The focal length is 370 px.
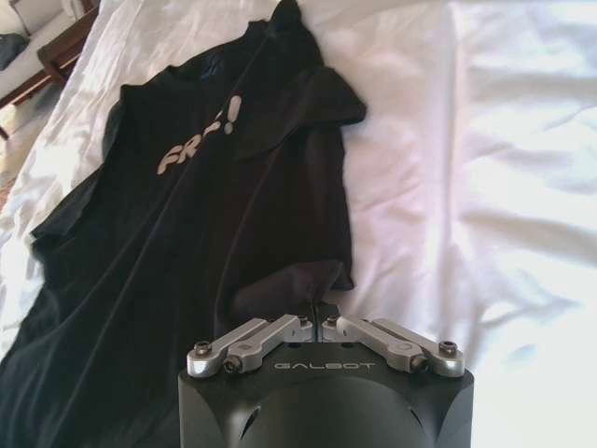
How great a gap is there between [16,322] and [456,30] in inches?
24.75

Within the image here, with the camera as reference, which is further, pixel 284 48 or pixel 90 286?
pixel 284 48

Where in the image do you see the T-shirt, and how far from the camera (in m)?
(215,214), 0.402 m

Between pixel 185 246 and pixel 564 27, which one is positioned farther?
pixel 185 246

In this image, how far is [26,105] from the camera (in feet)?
11.966

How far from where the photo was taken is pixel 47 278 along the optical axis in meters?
0.469

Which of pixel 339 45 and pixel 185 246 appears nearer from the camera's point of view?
pixel 185 246

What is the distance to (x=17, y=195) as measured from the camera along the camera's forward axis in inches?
28.21

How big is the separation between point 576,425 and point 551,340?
4.6cm

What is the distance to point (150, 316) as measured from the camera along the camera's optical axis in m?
0.360

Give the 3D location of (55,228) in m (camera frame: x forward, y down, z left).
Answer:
(0.502, 0.002, 0.332)

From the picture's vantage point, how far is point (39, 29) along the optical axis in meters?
3.166

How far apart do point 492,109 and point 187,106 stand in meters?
0.427

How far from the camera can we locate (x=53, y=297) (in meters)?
0.450

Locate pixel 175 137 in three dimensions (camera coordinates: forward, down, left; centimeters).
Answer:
(53.2, -13.0, 17.3)

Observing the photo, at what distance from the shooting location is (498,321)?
0.781 ft

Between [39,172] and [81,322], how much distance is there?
0.477 metres

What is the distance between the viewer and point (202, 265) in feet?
1.213
